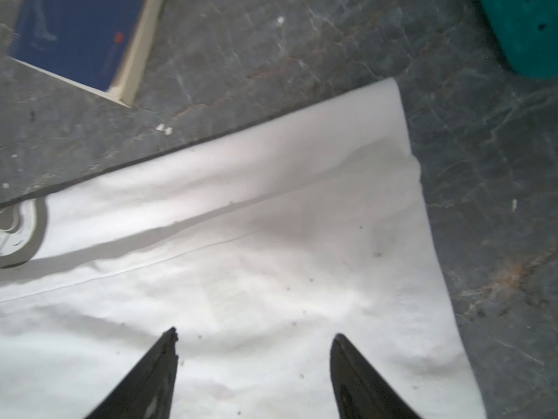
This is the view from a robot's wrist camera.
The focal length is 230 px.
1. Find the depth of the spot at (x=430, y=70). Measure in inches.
It's 6 inches away.
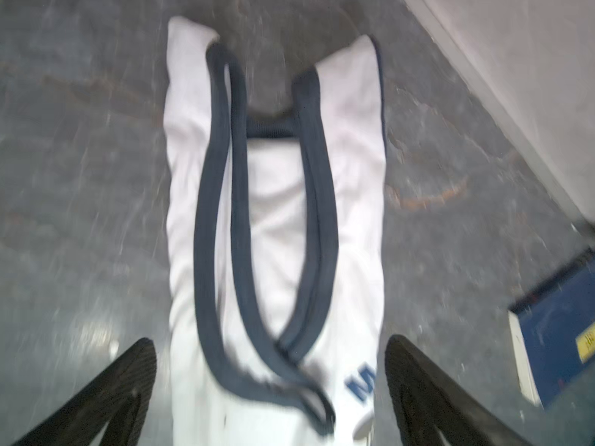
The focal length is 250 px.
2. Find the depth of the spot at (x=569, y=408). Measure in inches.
It's 17 inches away.
